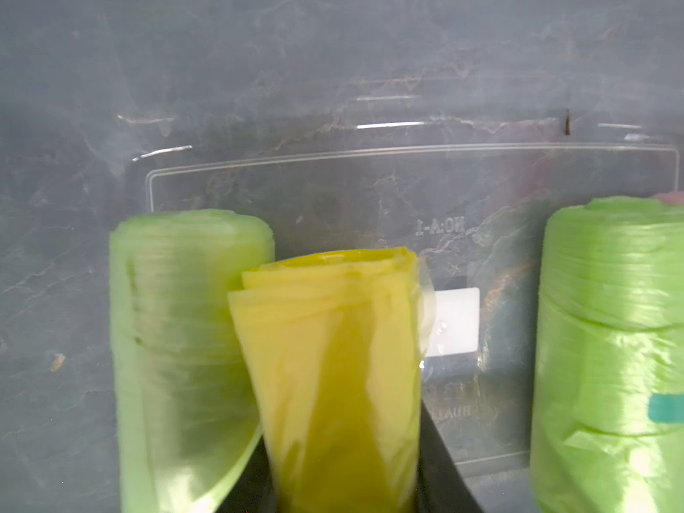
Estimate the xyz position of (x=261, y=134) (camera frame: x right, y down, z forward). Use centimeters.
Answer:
(-3.3, -4.7, 11.8)

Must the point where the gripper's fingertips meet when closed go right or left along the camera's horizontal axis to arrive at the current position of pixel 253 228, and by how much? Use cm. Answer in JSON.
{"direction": "left", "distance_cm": 2.9}

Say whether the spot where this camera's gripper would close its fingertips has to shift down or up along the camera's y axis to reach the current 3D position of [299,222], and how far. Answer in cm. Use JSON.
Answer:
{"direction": "up", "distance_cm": 6.2}

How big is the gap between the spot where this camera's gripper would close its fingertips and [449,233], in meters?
0.084

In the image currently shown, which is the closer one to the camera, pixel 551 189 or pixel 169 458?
pixel 169 458

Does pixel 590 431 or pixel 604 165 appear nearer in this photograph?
pixel 590 431

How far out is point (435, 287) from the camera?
0.450ft

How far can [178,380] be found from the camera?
0.082 metres

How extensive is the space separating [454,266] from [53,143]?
0.571 feet

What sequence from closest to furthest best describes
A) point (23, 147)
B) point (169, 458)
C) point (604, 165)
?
point (169, 458)
point (23, 147)
point (604, 165)

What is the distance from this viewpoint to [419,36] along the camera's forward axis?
116mm

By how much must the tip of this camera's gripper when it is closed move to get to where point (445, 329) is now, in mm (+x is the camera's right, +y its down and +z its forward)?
(49, -15, 44)

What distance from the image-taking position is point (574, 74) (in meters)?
0.124

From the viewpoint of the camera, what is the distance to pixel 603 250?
0.331 ft

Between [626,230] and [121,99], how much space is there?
0.626 ft

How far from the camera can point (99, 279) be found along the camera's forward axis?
0.123 metres

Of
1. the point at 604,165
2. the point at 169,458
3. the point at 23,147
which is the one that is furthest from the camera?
the point at 604,165

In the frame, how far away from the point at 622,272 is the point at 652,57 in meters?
0.104

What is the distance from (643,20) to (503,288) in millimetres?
127

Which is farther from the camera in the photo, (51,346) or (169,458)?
(51,346)

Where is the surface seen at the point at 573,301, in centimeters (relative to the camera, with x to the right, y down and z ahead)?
(9.1, 1.6, 11.1)

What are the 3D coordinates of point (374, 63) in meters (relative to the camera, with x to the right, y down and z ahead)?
(0.013, -0.075, 0.116)

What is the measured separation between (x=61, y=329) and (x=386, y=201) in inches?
5.91

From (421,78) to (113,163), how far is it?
0.131 meters

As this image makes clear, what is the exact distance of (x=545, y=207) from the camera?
5.31 inches

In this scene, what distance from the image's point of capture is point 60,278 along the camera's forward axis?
12.2 centimetres

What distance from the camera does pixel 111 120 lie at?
113mm
